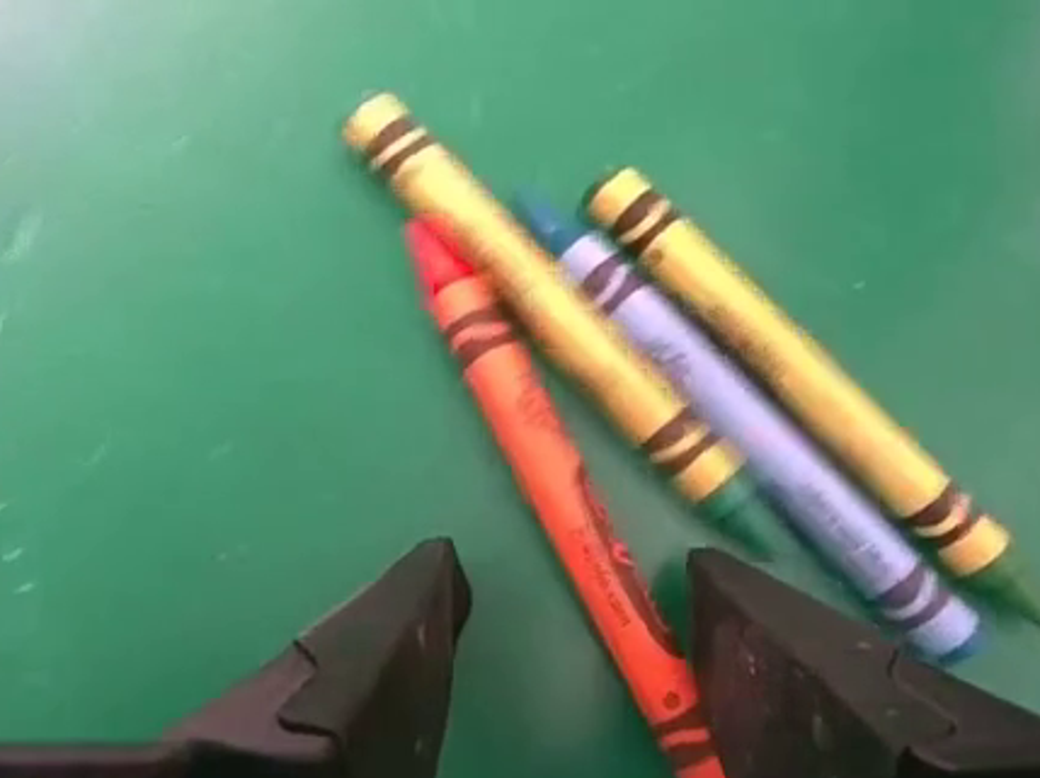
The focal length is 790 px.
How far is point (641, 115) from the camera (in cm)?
12.4
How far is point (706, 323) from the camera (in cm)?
11.4
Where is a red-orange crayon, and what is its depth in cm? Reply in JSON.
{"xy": [563, 495], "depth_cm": 10.4}
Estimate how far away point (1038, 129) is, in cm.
12.9
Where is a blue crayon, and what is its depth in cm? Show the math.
Location: (760, 449)
Opposite edges: (527, 197), (966, 655)
Size in the image = sqrt((966 - 527)**2 + (655 - 197)**2) = 634 px
Actual size ~ 8.8 cm
Distance from the camera = focal length * actual size / size in the image = 790 * 8.8 / 634 = 11.0 cm
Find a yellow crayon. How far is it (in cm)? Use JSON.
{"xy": [541, 306], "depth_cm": 10.9}
